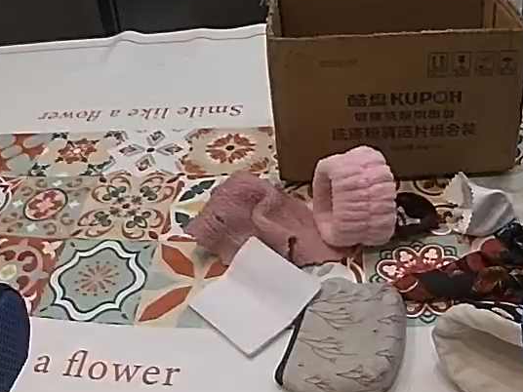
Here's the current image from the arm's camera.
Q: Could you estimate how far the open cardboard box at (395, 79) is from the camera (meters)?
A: approximately 0.517 m
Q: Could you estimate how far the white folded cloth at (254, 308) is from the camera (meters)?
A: approximately 0.447 m
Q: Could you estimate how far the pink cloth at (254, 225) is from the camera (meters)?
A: approximately 0.504 m
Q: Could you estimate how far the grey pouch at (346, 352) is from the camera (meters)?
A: approximately 0.390 m
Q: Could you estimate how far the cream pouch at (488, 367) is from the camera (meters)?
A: approximately 0.357 m
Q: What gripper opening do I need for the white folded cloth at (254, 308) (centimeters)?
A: approximately 7.8 cm
